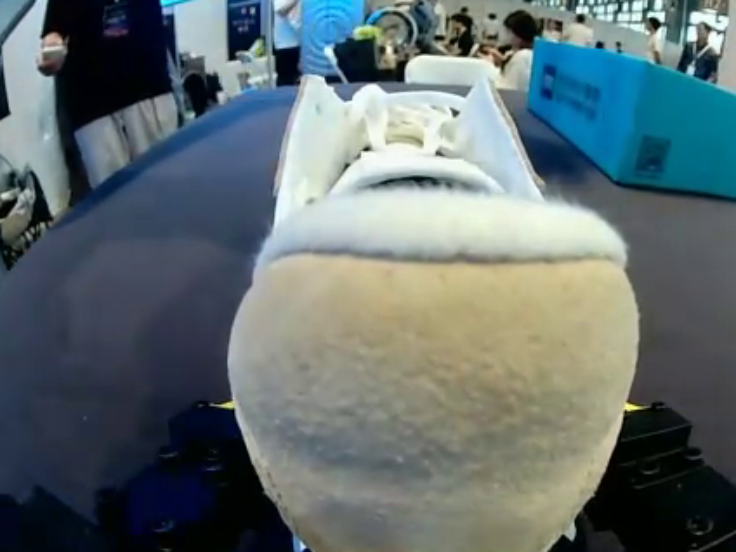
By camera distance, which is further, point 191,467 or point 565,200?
point 565,200

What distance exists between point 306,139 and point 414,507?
9.6 centimetres

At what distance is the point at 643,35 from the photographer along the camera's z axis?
3403 millimetres

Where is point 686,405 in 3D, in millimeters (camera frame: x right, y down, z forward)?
(150, 68, 119)

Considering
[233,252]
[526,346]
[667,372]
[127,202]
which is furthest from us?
[127,202]

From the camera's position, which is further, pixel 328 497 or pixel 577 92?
pixel 577 92

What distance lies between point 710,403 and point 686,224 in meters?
0.222

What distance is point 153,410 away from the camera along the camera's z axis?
0.476 feet

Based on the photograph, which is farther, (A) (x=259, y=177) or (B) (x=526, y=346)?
(A) (x=259, y=177)

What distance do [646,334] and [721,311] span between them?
0.081 meters

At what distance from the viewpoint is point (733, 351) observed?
0.133m

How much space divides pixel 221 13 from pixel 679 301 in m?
5.141

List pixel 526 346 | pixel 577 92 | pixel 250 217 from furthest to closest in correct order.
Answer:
pixel 577 92 > pixel 250 217 > pixel 526 346

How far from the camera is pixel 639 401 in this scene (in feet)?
0.422

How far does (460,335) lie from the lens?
0.045 metres

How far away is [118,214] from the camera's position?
0.310 m

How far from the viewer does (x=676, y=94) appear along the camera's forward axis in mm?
237

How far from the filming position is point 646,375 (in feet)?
0.453

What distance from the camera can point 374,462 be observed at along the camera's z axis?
0.049 m

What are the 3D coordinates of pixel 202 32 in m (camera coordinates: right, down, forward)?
(-2.132, -2.792, 3.326)

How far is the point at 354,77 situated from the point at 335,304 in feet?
8.887

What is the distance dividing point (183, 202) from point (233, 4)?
495.9 cm

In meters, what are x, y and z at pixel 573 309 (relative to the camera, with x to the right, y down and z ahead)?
(0.028, 0.005, 0.045)
